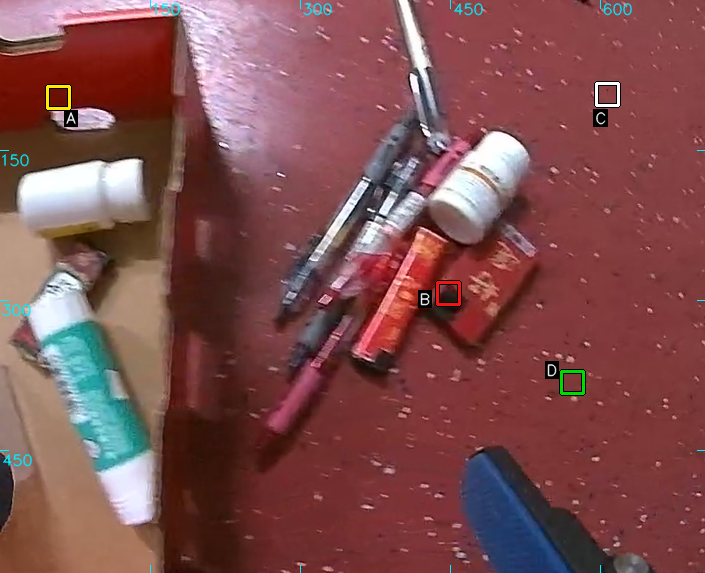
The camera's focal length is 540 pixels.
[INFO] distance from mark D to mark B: 9.0 cm
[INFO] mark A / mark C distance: 34.1 cm
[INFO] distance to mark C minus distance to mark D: 4.4 cm
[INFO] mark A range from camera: 24.0 cm
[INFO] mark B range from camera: 26.8 cm
